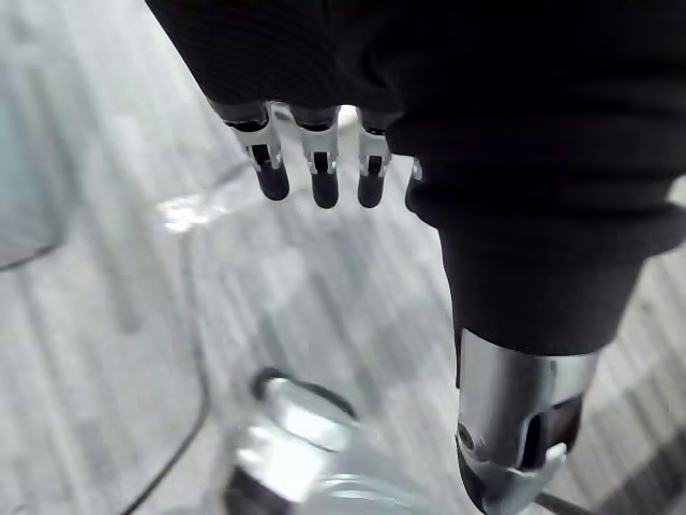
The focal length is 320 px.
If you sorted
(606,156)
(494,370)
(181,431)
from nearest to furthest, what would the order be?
(606,156) < (494,370) < (181,431)

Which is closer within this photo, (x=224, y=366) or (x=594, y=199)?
(x=594, y=199)

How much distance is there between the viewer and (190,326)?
0.547 m

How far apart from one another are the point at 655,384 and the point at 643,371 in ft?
0.129

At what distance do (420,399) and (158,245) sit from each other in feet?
1.795

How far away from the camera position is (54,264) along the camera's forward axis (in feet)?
1.717

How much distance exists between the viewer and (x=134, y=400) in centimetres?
51.0

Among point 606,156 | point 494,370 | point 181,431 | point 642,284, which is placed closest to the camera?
point 606,156

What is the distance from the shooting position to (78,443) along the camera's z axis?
1.596 ft

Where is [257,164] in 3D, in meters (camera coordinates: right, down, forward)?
(-0.046, -0.050, 0.158)

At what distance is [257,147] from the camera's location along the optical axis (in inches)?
5.71

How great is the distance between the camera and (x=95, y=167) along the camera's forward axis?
22.11 inches

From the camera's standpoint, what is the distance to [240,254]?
0.589 metres

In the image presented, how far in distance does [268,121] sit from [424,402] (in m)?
0.600

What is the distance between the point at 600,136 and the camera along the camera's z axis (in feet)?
0.194

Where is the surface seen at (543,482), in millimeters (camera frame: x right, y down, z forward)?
(74, 83, 126)

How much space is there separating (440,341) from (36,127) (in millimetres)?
811

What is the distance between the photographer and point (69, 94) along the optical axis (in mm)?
570

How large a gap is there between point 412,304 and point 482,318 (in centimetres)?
55.7

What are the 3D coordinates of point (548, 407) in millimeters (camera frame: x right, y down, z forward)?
(61, 44, 103)

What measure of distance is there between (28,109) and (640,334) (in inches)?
50.99

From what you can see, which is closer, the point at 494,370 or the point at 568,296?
the point at 568,296
